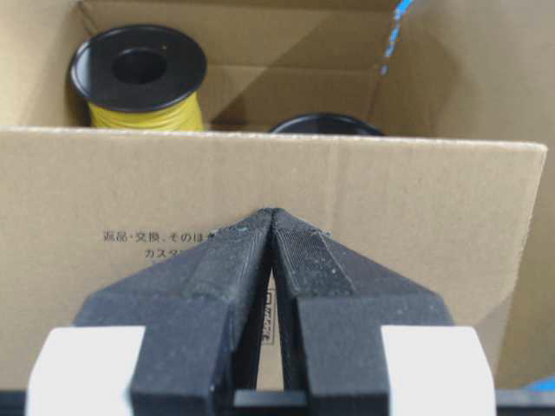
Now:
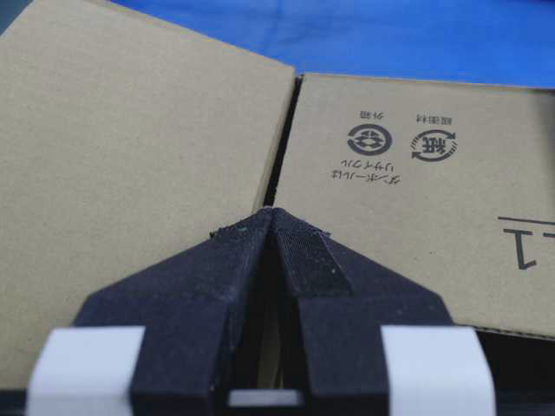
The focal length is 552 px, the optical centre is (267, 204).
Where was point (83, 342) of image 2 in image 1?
on the gripper
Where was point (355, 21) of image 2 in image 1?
out of view
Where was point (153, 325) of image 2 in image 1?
on the gripper
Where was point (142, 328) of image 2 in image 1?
on the gripper
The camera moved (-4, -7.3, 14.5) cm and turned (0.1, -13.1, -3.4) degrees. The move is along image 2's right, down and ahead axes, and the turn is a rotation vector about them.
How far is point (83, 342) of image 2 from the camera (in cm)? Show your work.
In image 1: it moves with the camera, so can't triangulate
Estimated depth ≈ 6.9 cm
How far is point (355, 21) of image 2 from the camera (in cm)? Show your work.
In image 1: out of view, so can't triangulate
Estimated depth ≈ 42.2 cm
